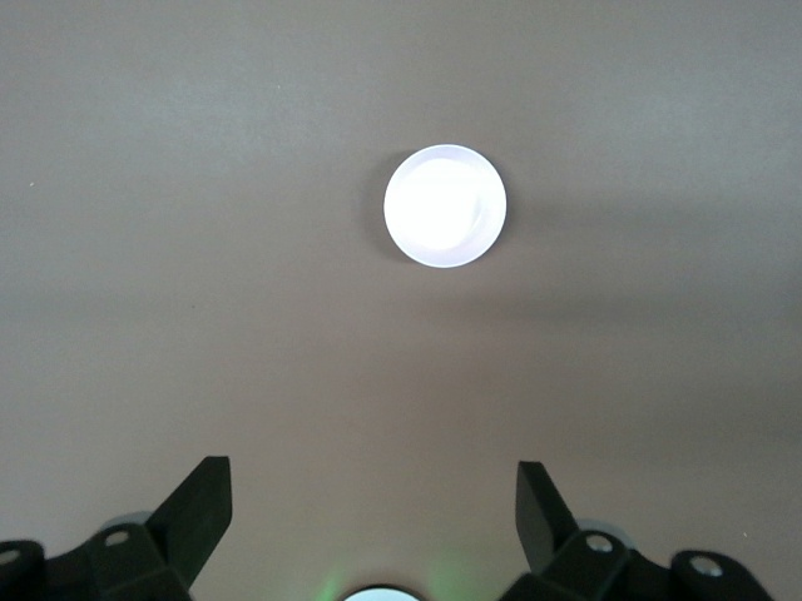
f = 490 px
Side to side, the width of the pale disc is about 5.0 inches.
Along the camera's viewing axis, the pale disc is 20.2 inches out.
